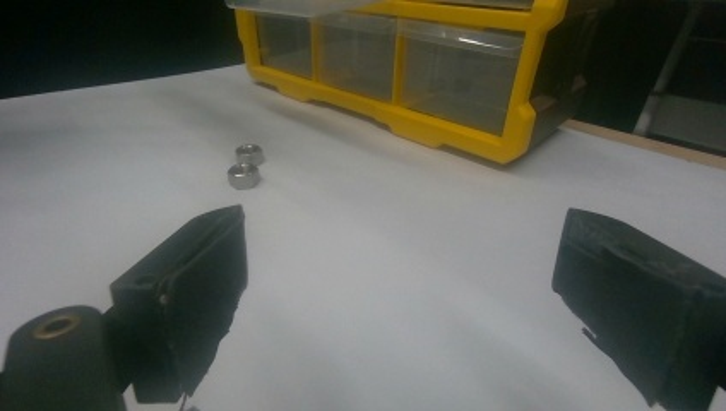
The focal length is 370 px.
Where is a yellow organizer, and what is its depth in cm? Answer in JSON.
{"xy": [458, 72], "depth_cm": 30.9}
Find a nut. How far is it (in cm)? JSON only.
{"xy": [243, 173], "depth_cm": 28.3}
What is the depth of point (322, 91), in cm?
41.9
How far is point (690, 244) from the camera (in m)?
0.23
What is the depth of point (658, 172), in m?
0.31
